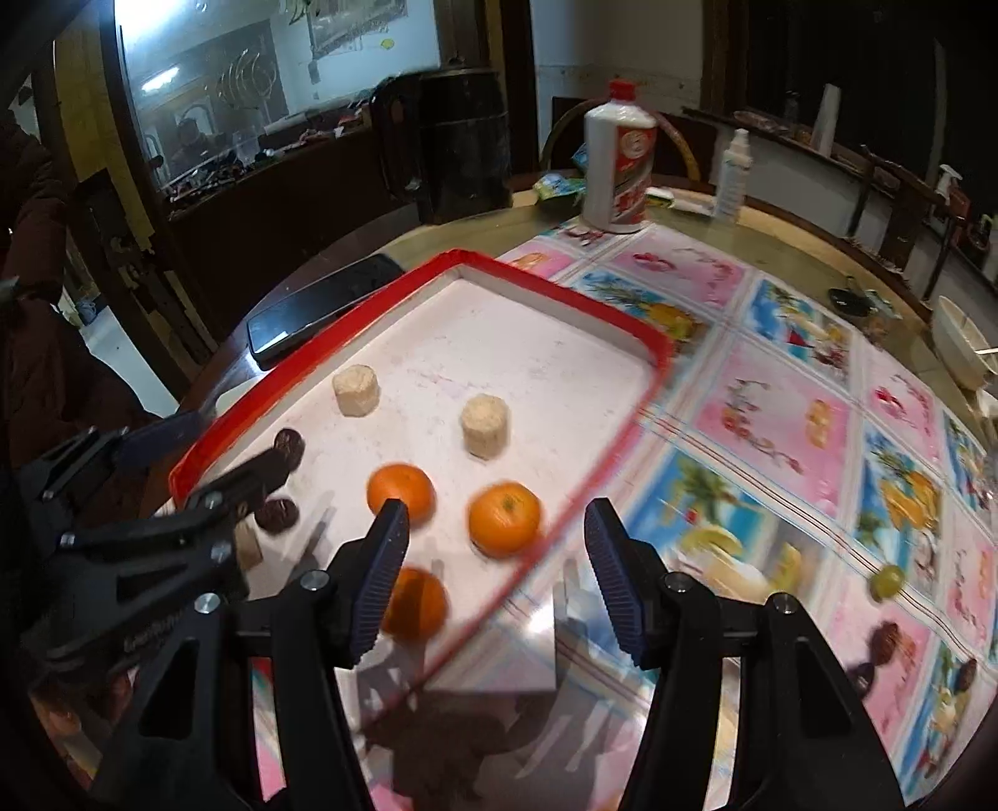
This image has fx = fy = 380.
**If the image were flipped left-to-right, on which side of the dark fruit at <275, 516> would the orange at <504, 516> be, left or right?**
left

**Quick one: tapping the orange at <504, 516> to move it nearer the dark fruit at <275, 516>. right or left side, as seen in the image?**
right

